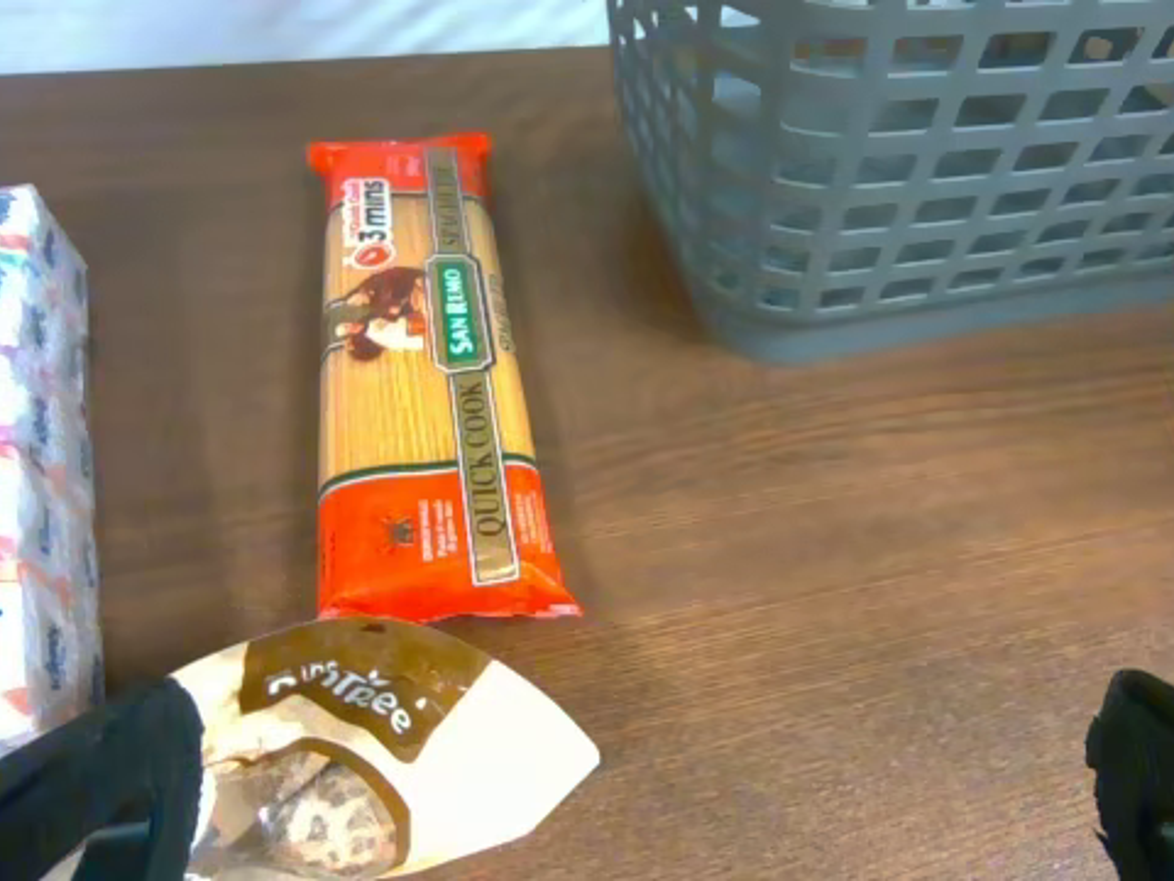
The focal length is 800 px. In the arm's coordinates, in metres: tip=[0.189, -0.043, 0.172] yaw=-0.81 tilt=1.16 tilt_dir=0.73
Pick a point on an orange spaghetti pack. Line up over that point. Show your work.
Orange spaghetti pack: at (426, 368)
Spot straight below the gripper: below the image
Offset right in the image ~ -0.102 m
Offset up in the image ~ 0.208 m
Image right, in the arm's axes = (cos(yaw), sin(yaw)) = (cos(-0.81), sin(-0.81)) = (0.689, -0.724)
Image up, in the arm's axes = (-sin(yaw), cos(yaw)) = (0.724, 0.689)
Move = offset right * image right + offset up * image up = -0.102 * (0.689, -0.724) + 0.208 * (0.724, 0.689) = (0.080, 0.217) m
New position = tip + move = (0.189, -0.043) + (0.080, 0.217) = (0.269, 0.174) m
Distance to move = sqrt(0.080**2 + 0.217**2) = 0.231 m
Lined up to begin with (within 0.02 m)? 0.231 >= 0.02, so no
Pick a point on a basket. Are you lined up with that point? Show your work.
Basket: at (1008, 170)
Spot straight below the gripper: below the image
Offset right in the image ~ 0.132 m
Offset up in the image ~ 0.252 m
Image right, in the arm's axes = (cos(yaw), sin(yaw)) = (cos(-0.81), sin(-0.81)) = (0.689, -0.724)
Image up, in the arm's axes = (-sin(yaw), cos(yaw)) = (0.724, 0.689)
Move = offset right * image right + offset up * image up = 0.132 * (0.689, -0.724) + 0.252 * (0.724, 0.689) = (0.273, 0.078) m
New position = tip + move = (0.189, -0.043) + (0.273, 0.078) = (0.462, 0.035) m
Distance to move = sqrt(0.273**2 + 0.078**2) = 0.284 m
Lined up (within 0.02 m)? 0.284 >= 0.02, so no
